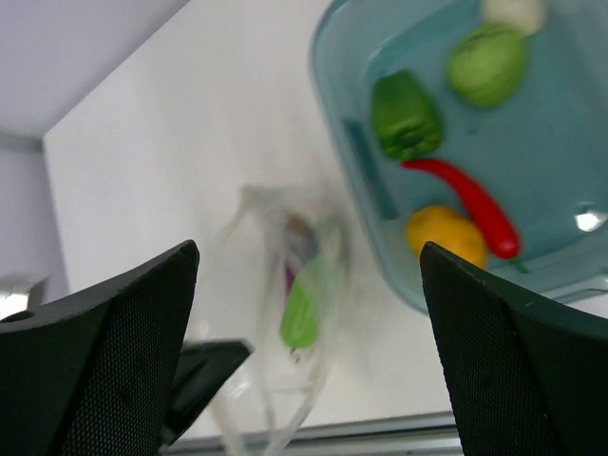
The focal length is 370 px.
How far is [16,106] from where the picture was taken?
0.746 metres

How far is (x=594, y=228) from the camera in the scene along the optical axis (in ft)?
1.176

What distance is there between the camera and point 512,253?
37.0cm

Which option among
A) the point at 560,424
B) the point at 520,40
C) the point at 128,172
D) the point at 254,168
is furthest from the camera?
the point at 128,172

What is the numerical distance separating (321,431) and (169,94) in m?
0.630

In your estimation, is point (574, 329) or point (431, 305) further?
point (431, 305)

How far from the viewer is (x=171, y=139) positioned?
2.243ft

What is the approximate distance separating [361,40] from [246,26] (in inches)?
9.35

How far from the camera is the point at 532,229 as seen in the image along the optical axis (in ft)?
1.266

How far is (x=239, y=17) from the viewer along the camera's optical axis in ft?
2.042

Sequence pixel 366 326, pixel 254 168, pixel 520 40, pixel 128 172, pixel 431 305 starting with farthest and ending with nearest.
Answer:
1. pixel 128 172
2. pixel 254 168
3. pixel 366 326
4. pixel 520 40
5. pixel 431 305

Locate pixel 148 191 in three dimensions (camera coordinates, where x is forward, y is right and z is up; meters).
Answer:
(0.704, -0.305, 0.047)

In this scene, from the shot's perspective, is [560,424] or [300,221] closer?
[560,424]

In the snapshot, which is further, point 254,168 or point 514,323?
point 254,168

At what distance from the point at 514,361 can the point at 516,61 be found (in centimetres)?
36.7

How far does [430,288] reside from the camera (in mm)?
131

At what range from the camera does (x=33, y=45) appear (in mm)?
625

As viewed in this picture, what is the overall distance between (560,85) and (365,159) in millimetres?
213

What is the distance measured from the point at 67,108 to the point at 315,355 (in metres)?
0.750

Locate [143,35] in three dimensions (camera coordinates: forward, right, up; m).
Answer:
(0.694, -0.308, 0.338)

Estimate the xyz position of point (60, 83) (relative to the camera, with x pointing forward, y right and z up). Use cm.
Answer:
(72.8, -49.2, 26.1)

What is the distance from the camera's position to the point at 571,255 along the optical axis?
1.202 feet

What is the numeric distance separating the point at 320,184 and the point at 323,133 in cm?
7.3
